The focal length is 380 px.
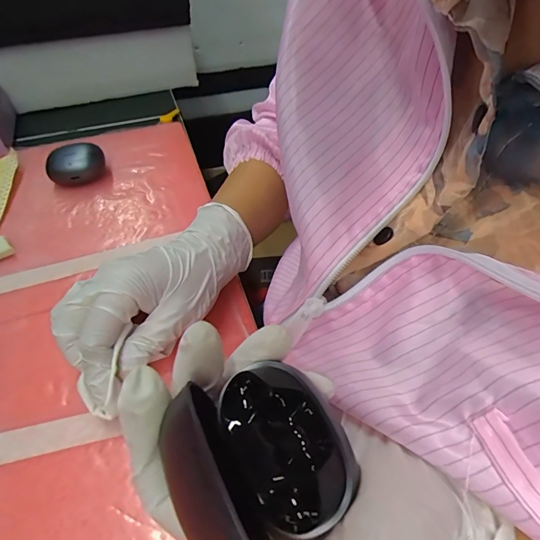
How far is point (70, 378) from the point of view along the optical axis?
25.4 centimetres

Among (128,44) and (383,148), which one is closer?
(383,148)

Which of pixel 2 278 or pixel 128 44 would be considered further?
pixel 128 44

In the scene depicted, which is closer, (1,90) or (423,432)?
(423,432)

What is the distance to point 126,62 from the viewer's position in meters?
0.488

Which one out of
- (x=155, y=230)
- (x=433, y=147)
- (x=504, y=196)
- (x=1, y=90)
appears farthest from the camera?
(x=1, y=90)

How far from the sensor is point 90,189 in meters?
0.387

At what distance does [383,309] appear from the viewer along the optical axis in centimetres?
17.4

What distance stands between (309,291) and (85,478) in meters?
0.166

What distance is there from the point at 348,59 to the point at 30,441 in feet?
0.937

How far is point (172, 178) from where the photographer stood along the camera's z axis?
0.414 meters

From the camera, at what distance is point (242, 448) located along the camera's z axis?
13.6cm

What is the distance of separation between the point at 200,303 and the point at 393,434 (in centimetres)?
14.6

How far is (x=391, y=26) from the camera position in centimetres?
19.5

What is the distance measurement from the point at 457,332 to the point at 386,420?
1.77 inches

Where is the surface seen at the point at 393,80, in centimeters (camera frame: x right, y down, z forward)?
(6.4, -9.9, 19.8)

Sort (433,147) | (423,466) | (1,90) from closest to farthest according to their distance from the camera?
(423,466), (433,147), (1,90)

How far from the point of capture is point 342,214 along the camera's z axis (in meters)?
0.190

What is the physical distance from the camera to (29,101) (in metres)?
0.495

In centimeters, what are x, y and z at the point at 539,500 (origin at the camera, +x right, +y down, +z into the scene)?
(7.8, 6.6, 10.9)

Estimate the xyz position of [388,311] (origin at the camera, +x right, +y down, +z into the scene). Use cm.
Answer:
(5.4, 1.9, 17.3)

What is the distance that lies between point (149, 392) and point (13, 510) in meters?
0.155

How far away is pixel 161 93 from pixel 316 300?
485 mm
